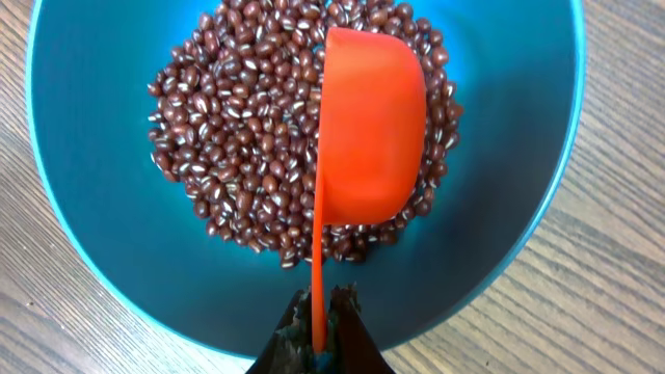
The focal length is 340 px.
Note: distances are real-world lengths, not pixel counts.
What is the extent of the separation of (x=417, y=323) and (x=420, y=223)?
5.2cm

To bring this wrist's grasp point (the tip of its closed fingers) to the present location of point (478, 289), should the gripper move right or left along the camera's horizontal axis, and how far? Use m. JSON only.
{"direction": "right", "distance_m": 0.039}

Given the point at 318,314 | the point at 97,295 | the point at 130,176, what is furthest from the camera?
the point at 97,295

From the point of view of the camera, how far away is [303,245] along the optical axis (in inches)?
5.74

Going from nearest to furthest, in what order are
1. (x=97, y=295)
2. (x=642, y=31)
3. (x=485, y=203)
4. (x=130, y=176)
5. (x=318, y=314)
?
(x=318, y=314) < (x=485, y=203) < (x=130, y=176) < (x=642, y=31) < (x=97, y=295)

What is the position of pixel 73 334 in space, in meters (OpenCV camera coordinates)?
(-0.184, 0.106, 0.239)

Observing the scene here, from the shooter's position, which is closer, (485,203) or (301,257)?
(485,203)

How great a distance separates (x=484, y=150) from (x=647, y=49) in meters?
0.126

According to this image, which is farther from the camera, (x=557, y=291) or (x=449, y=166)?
(x=557, y=291)

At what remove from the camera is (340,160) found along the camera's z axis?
0.086m

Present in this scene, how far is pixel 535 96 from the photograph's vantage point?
9.8 cm

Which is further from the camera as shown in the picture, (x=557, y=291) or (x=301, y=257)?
(x=557, y=291)

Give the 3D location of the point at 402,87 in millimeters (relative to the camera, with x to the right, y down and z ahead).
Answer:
(19, -25, 87)

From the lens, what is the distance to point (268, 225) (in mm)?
147

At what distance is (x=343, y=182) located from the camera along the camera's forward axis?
3.49 inches

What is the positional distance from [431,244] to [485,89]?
0.061 metres

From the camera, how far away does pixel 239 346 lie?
0.104 m

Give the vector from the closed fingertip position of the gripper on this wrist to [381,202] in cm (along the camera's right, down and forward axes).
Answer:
(1.4, -3.0, -0.2)

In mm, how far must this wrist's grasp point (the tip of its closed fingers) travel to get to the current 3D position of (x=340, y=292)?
9

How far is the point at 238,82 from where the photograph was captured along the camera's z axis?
148mm

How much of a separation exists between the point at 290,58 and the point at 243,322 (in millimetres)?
109

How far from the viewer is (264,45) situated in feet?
0.476

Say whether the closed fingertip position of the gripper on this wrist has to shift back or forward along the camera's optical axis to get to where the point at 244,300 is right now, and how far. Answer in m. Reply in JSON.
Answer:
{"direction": "forward", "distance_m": 0.031}

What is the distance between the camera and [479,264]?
0.309 feet

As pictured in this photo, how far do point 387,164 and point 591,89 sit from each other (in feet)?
0.507

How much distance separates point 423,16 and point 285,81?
64 mm

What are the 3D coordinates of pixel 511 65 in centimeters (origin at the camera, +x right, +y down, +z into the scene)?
(5.9, -3.9, 10.9)
